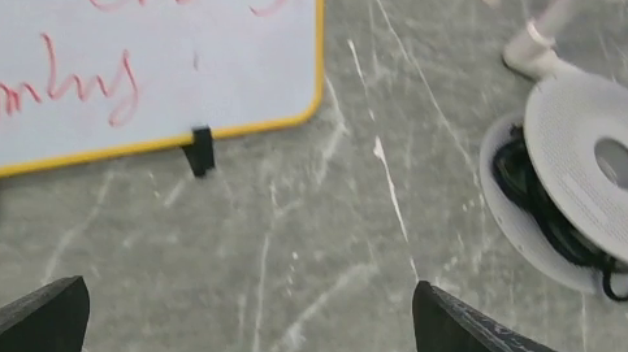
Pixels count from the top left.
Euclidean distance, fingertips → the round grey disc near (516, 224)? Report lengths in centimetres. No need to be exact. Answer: It's 42 cm.
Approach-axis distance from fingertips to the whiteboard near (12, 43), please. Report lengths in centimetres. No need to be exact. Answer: 21 cm.
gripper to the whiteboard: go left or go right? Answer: Left, I think.
